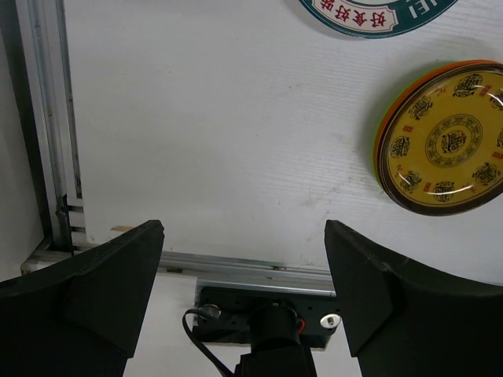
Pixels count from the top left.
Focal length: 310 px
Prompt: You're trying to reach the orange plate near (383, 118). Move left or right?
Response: Right.

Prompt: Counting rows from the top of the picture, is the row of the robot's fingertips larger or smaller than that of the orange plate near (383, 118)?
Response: Larger.

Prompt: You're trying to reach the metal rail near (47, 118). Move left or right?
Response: Left.

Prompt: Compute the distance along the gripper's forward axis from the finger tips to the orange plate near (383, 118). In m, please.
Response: Around 0.169 m.

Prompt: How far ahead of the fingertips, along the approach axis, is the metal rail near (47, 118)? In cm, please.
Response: Around 18.3 cm.

